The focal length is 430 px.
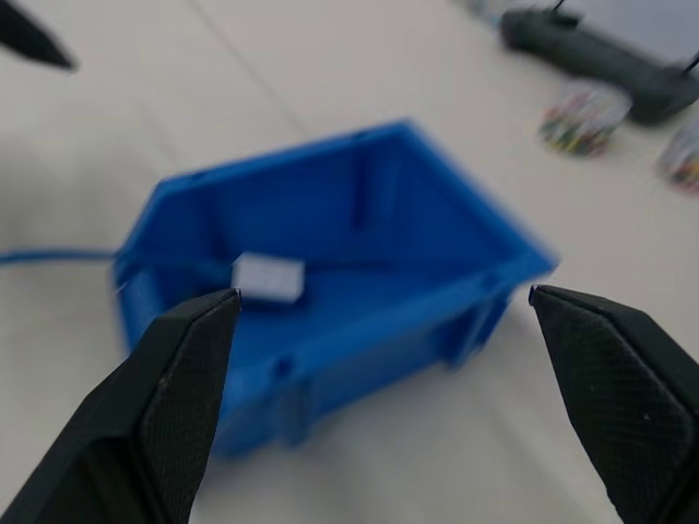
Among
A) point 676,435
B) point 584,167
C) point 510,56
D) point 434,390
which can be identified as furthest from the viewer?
point 510,56

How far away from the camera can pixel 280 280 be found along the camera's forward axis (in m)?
0.239

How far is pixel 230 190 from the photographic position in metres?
0.218

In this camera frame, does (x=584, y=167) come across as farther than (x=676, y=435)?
Yes

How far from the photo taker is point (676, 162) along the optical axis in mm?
359

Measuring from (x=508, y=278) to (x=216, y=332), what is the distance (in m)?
0.128

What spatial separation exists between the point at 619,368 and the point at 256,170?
183 millimetres

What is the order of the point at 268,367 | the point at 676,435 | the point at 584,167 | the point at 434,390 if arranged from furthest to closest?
1. the point at 584,167
2. the point at 434,390
3. the point at 268,367
4. the point at 676,435

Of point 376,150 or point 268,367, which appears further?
point 376,150

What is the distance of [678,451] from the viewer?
59 millimetres

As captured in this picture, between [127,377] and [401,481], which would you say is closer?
[127,377]

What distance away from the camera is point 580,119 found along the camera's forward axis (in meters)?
0.371

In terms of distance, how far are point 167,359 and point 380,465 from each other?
0.514 ft

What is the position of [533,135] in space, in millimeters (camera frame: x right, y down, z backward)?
(176, -117, -395)

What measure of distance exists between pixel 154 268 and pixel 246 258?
0.050 metres

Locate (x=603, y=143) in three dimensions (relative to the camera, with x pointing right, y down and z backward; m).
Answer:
(0.238, -0.109, -0.390)

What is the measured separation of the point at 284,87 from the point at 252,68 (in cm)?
5.3

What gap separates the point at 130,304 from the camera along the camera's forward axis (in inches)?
7.30

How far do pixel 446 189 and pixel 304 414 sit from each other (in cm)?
12.9

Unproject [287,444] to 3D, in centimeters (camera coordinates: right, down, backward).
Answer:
(-2.6, 8.4, -19.6)

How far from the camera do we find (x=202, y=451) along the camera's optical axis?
0.246ft

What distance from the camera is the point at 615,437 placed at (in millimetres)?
71

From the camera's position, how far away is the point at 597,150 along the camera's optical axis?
15.29 inches
